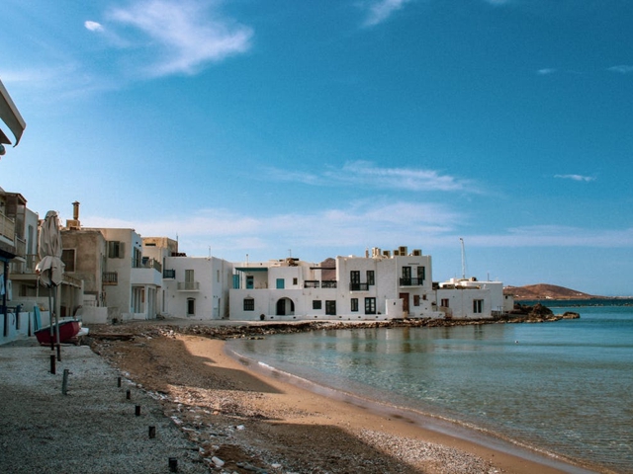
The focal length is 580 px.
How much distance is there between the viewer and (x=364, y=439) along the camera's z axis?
9914 millimetres

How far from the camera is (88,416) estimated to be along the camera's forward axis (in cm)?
829

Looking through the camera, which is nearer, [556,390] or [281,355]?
[556,390]

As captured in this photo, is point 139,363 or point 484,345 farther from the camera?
point 484,345

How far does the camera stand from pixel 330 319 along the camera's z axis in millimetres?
54938

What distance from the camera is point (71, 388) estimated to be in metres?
10.6

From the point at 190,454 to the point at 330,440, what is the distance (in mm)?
3473

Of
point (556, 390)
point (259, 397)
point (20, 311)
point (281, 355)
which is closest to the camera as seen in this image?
point (259, 397)

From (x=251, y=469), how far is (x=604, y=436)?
7.51m

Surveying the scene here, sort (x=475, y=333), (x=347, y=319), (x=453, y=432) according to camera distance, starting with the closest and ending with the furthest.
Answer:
(x=453, y=432)
(x=475, y=333)
(x=347, y=319)

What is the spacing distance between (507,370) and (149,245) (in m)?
38.3

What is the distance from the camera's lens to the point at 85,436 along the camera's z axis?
23.3 feet

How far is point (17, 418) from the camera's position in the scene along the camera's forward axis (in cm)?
782

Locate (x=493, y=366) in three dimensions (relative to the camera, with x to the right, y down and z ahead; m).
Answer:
(7.11, 5.24, 23.23)

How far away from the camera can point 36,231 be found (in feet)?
102

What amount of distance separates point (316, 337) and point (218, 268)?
15.8 meters

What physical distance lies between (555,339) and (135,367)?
1385 inches

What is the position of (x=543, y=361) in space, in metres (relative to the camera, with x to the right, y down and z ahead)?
(10.19, 5.62, 25.89)

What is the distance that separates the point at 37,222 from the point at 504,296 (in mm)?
63182

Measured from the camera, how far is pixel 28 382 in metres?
10.8

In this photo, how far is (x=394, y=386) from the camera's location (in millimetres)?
17234

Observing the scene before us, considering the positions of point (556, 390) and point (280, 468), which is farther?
point (556, 390)

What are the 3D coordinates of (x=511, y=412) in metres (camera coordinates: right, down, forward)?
(4.55, 4.09, 13.43)
